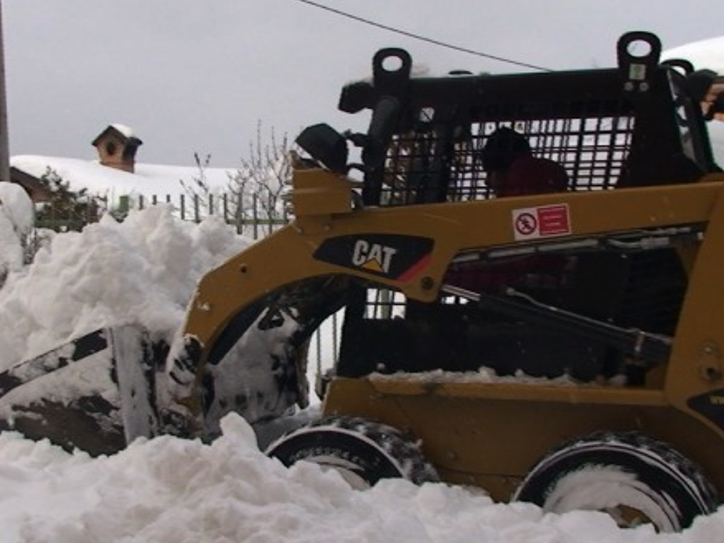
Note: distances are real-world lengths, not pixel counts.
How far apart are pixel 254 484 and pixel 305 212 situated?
4.79ft

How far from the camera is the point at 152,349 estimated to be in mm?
5313

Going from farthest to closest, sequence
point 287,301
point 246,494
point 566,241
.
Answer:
point 287,301 → point 566,241 → point 246,494

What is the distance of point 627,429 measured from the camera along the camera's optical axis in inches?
171

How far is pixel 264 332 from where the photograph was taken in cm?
577

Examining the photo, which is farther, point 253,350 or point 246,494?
point 253,350

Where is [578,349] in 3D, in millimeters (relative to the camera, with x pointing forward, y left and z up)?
(4566, -969, -349)

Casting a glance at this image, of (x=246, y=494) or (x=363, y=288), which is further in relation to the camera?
(x=363, y=288)

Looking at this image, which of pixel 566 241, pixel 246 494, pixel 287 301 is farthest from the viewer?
pixel 287 301

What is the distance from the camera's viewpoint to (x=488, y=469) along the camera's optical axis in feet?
15.1

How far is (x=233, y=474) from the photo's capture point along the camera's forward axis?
3.62 metres

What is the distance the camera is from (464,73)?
5.02 m

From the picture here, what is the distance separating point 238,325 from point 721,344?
2.29 m

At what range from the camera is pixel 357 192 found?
15.1ft

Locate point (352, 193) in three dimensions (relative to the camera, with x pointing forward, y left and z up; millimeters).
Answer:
(4561, 46, 353)

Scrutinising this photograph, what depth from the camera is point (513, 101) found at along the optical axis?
15.5 feet

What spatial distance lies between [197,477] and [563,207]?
1.88 metres

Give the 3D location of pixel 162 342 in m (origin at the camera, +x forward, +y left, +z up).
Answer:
(5.39, 1.09, -0.39)

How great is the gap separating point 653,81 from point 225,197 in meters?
7.17

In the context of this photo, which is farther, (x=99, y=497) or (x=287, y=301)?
(x=287, y=301)

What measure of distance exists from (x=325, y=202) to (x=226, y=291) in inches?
28.4

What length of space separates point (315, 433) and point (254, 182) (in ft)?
48.2

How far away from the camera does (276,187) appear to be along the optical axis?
18.3 meters
